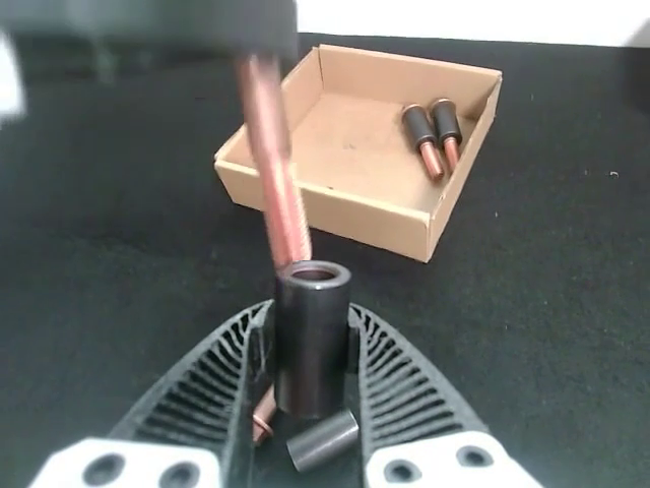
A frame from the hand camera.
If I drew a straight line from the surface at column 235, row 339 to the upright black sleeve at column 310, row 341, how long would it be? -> It comes to 1.9 cm.
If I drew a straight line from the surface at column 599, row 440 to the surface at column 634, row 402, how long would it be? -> It comes to 2.7 cm.
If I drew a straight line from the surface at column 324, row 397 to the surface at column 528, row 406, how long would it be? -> It comes to 15.5 cm.
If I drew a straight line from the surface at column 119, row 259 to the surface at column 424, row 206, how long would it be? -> It comes to 22.9 cm.
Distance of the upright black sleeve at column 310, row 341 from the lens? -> I'd estimate 11.9 cm.
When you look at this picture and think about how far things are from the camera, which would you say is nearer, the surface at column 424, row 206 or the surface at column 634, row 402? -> I'd say the surface at column 634, row 402.
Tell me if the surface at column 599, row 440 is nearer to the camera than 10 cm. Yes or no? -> no
